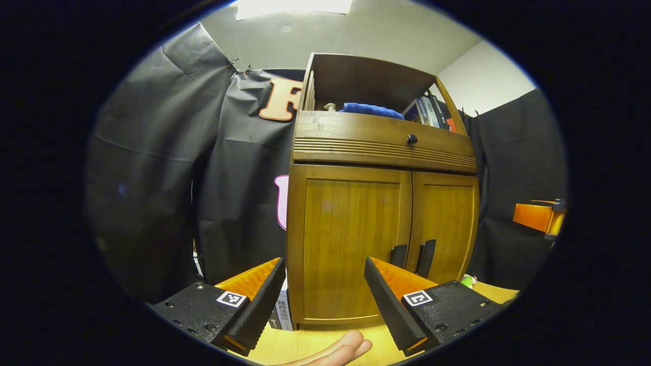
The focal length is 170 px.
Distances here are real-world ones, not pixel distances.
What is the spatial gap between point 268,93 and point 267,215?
2.288 feet

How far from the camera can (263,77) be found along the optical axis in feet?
2.262

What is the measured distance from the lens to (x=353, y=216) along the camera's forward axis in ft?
1.036

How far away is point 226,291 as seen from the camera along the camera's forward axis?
2.62 inches

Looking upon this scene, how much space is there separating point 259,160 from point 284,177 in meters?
0.137

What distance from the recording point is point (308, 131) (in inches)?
13.36

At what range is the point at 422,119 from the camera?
49.7 centimetres

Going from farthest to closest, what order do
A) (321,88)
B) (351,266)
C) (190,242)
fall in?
(321,88), (190,242), (351,266)

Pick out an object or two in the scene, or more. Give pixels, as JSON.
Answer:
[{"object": "box", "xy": [281, 312]}]

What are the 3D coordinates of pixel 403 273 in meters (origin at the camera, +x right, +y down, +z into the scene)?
(0.066, 0.083, 0.105)

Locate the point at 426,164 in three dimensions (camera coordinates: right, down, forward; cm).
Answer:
(24.8, -5.9, 33.2)

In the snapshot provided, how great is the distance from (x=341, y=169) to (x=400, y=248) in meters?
0.221

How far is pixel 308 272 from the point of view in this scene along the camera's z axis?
0.981 ft

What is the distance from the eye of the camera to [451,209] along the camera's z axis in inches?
12.71

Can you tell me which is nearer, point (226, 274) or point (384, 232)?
point (384, 232)

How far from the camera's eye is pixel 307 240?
1.008 feet

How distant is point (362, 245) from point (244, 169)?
1.787 ft

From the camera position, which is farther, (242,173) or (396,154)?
(242,173)
